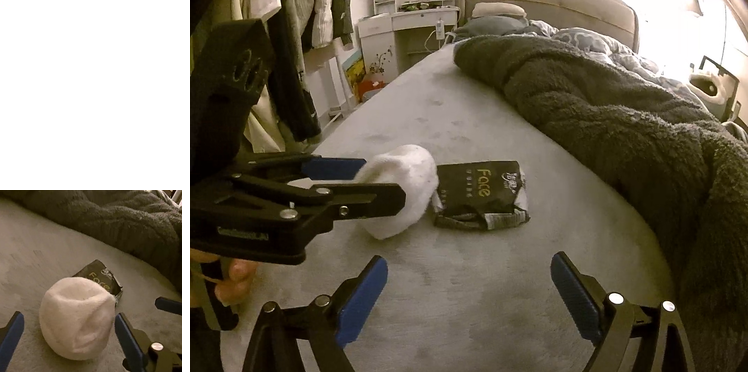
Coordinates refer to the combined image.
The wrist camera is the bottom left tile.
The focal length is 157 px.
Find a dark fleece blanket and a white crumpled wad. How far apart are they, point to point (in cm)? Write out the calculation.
Dark fleece blanket: pixel (95, 199), depth ≈ 31.5 cm
White crumpled wad: pixel (78, 319), depth ≈ 10.5 cm
Offset across the image ≈ 20.2 cm
Depth offset = 31.5 − 10.5 = 21.0 cm
Distance = √(offset across the image² + depth offset²) = √(20.2² + 21.0²) = 29.1 cm
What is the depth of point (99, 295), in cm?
11.4
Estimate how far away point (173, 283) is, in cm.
25.6
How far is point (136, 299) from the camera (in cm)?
20.4
